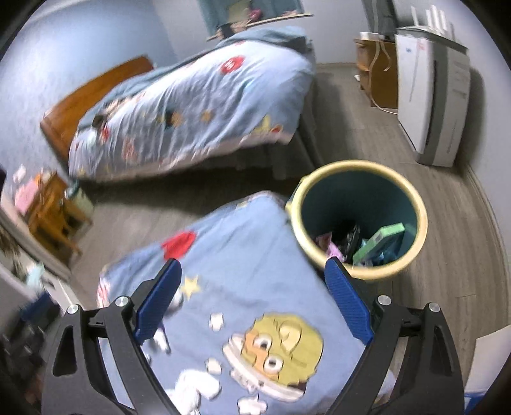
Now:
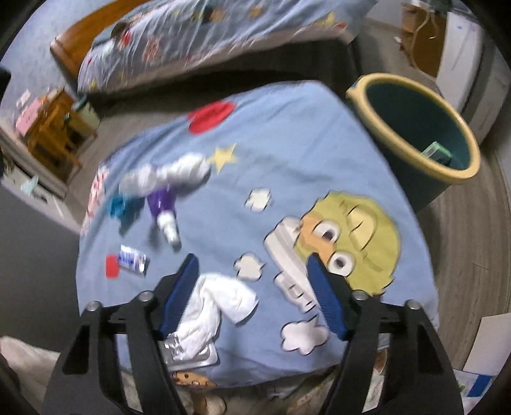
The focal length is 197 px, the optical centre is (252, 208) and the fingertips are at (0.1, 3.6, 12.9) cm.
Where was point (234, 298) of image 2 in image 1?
[206, 385]
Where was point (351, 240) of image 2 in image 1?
[281, 347]
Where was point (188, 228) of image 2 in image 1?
[174, 339]
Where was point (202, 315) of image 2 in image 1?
[188, 394]
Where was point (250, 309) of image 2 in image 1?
[217, 391]
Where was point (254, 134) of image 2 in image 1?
[211, 265]
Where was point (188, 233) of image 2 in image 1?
[174, 343]
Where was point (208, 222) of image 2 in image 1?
[185, 336]
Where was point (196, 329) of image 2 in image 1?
[185, 401]
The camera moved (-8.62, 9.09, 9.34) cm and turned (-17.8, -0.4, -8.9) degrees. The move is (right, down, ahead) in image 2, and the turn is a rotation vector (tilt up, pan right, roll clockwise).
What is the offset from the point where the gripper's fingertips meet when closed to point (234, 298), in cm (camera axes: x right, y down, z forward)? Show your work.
In image 1: (206, 385)
Lens distortion: too large to triangulate
Depth ~ 17.9 cm
Right of the camera ~ -1.8 cm
Down from the camera ~ 8.9 cm
From the fingertips = (right, down, depth) - fingertips = (-1.8, 8.9, 17.9) - (0.1, 3.6, 12.9) = (-1.9, 5.3, 5.0) cm
Between the fingers? no
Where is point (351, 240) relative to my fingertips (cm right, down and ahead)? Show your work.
In image 1: (281, 347)
Lens distortion: too large to triangulate
Depth ~ 18.5 cm
Right of the camera ~ 10.3 cm
Down from the camera ~ 3.3 cm
From the fingertips = (right, down, depth) - fingertips = (10.3, 3.3, 18.5) - (0.1, 3.6, 12.9) = (10.2, -0.3, 5.6) cm
Between the fingers? no
